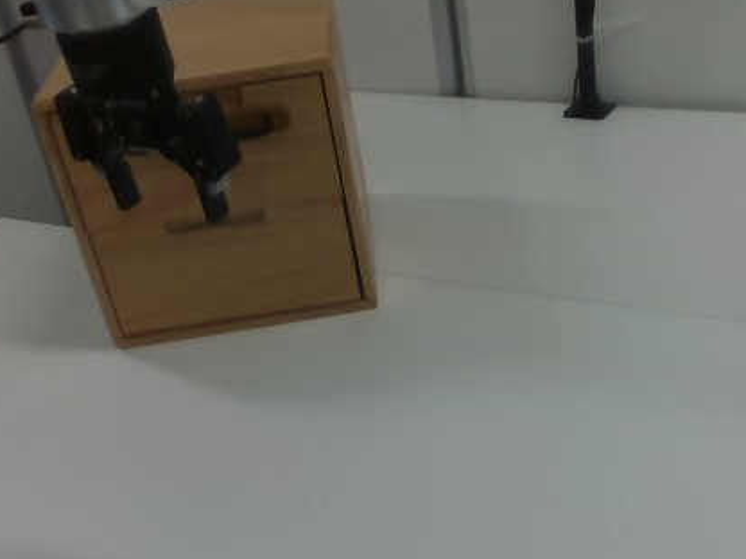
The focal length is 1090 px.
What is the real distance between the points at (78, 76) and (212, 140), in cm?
10.4
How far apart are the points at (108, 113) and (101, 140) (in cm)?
2.5
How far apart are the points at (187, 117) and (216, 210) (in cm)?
8.4
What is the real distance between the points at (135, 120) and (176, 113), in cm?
3.2
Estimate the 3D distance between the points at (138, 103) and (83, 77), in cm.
4.4
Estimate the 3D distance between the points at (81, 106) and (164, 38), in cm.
10.2
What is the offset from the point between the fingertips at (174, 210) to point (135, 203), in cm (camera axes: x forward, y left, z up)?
2.1, 3.8, 0.8
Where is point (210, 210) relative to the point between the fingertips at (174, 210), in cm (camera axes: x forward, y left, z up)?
-3.6, -3.7, -0.4
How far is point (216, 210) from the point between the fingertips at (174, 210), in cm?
5.3
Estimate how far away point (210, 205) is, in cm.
84.8
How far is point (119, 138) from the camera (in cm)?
84.5
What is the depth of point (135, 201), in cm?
90.5
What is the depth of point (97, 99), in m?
0.789
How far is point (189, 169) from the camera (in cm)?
82.8
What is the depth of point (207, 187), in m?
0.839
